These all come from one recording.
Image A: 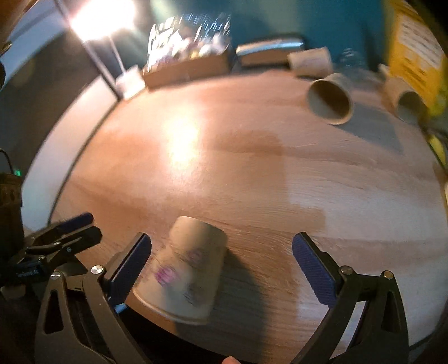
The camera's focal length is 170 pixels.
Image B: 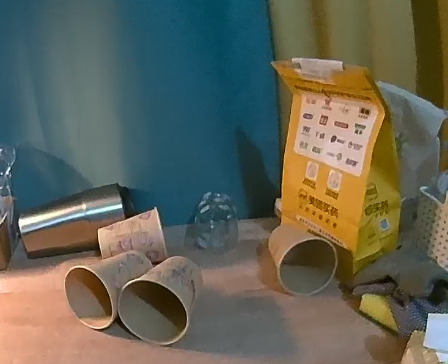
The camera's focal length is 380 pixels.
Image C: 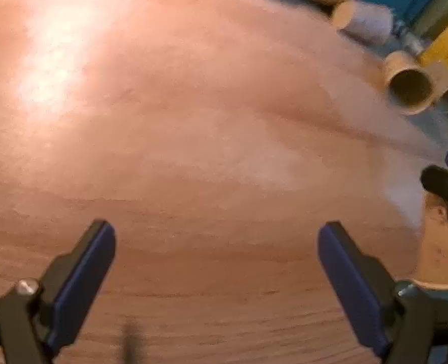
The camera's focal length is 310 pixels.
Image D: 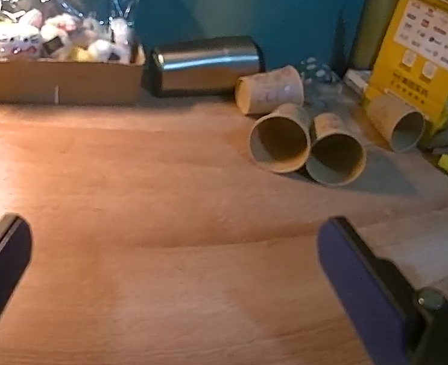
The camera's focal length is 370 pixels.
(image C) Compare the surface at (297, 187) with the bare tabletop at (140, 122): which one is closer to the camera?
The bare tabletop at (140, 122)
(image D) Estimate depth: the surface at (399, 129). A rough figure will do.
22 inches
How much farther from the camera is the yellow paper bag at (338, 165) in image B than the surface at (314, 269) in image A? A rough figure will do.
14 inches
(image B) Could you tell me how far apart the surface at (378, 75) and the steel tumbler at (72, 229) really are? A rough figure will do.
21 inches
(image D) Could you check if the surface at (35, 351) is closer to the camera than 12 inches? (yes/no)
Yes
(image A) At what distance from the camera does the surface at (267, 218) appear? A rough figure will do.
7 inches
